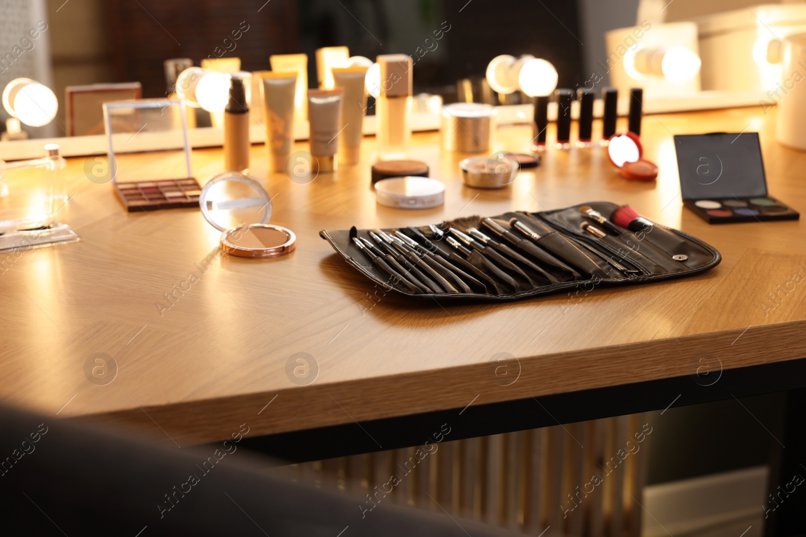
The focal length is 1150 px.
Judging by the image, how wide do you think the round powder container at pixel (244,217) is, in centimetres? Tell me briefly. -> I'd say 6.6 cm.
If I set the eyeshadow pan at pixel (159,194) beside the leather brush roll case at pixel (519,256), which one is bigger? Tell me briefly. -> The bigger one is the leather brush roll case.
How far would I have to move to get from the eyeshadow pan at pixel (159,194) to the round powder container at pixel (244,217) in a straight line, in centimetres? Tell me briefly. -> Roughly 14.3 cm.
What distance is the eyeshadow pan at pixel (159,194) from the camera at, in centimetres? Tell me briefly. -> Depth: 123.3 cm.
